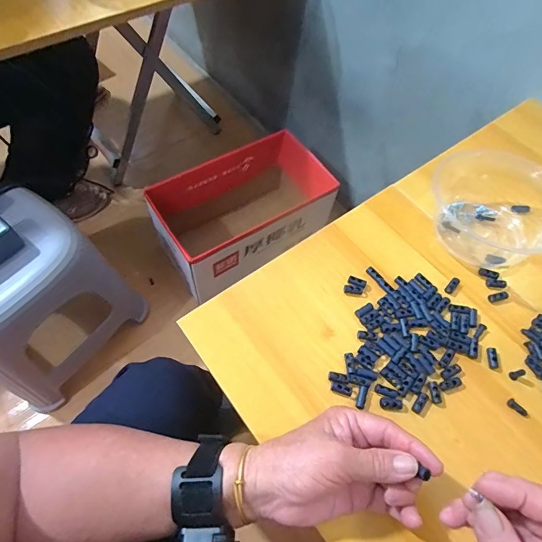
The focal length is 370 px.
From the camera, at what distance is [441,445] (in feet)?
0.996

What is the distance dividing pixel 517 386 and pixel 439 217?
7.09 inches

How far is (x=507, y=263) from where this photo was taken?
384 millimetres

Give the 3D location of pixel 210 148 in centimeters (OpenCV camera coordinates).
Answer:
(-18.9, -38.3, 117.5)

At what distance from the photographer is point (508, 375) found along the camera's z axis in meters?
0.334

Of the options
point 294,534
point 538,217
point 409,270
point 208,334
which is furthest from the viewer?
point 294,534

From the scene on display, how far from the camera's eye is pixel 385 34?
0.664 m

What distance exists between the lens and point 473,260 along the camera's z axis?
390 millimetres

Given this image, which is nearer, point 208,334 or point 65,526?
point 65,526

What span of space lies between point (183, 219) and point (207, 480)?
2.343 feet

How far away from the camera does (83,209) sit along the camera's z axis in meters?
0.946

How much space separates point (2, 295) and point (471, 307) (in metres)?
0.617

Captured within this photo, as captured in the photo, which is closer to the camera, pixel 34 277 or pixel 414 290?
pixel 414 290

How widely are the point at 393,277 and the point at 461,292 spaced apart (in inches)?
2.77

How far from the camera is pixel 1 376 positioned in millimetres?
586

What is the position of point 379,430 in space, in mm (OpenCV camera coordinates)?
(77, 113, 266)

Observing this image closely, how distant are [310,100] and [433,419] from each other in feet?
2.688

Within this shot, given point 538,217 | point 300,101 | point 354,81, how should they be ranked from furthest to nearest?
point 300,101 → point 354,81 → point 538,217

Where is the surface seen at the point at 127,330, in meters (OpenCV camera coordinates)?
(-0.310, 0.129, 0.811)

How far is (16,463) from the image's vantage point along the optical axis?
10.38 inches

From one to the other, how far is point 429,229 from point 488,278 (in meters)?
0.076

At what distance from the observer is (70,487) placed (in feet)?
0.833

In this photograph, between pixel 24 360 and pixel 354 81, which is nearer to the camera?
pixel 24 360
